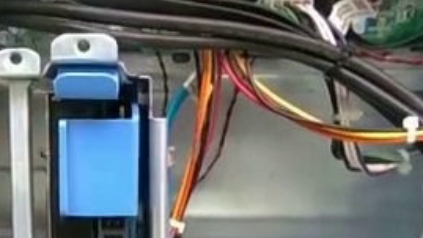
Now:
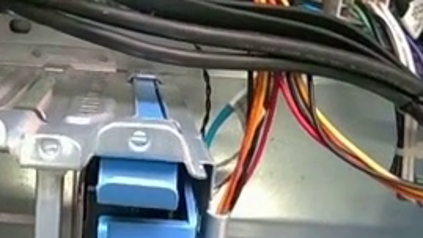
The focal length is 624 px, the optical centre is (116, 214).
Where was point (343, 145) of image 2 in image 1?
[280, 105]
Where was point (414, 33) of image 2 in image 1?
[341, 31]
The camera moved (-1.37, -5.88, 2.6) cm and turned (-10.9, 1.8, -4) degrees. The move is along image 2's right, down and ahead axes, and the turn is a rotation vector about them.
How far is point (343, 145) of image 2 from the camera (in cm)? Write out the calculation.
In image 1: (280, 105)
Lens distortion: small
With the camera's turn undone = (280, 105) rotated by (10.9, -1.8, 4) degrees = (279, -10)
Parallax in y = -10 - 145 = -155 px
Pixels from centre = -10 - 214 = -224 px
Depth = (focal length · move down - pixels from centre · move ahead) / parallax = (624 · (-5.88) - (-224) · 2.6) / (-155) = (-3669.12 - (-582.4)) / (-155) = -3086.72 / (-155) = 19.9 cm
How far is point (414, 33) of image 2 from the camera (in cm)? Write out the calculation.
In image 1: (341, 31)
Lens distortion: small
With the camera's turn undone = (341, 31) rotated by (10.9, -1.8, 4) degrees = (352, -87)
Parallax in y = -87 - 33 = -120 px
Pixels from centre = -87 - 214 = -301 px
Depth = (focal length · move down - pixels from centre · move ahead) / parallax = (624 · (-5.88) - (-301) · 2.6) / (-120) = (-3669.12 - (-782.6)) / (-120) = -2886.52 / (-120) = 24.1 cm
